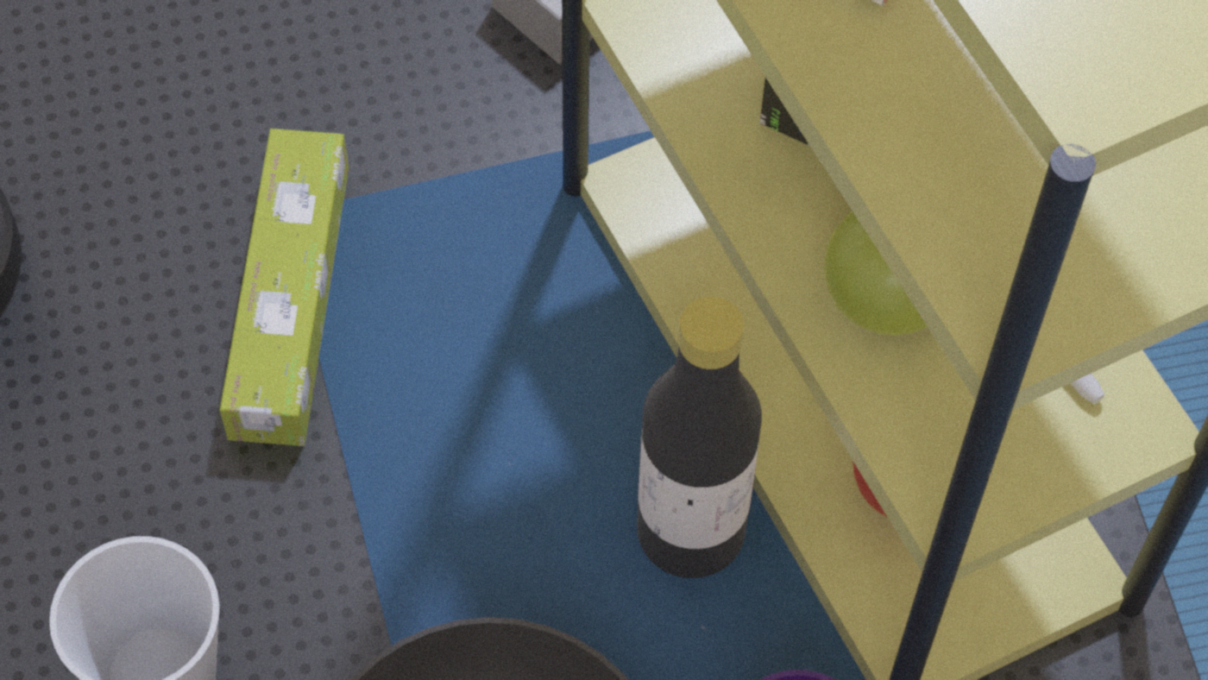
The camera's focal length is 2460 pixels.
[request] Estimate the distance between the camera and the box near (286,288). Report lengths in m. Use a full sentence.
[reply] The box near (286,288) has a depth from the camera of 1.39 metres.
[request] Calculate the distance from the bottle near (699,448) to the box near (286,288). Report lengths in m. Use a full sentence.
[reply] The bottle near (699,448) and the box near (286,288) sit about 0.30 metres from each other.
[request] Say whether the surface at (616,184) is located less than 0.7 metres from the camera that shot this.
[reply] no
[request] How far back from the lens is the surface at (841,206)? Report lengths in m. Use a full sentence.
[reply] The distance between the camera and the surface at (841,206) comes out to 1.23 metres.
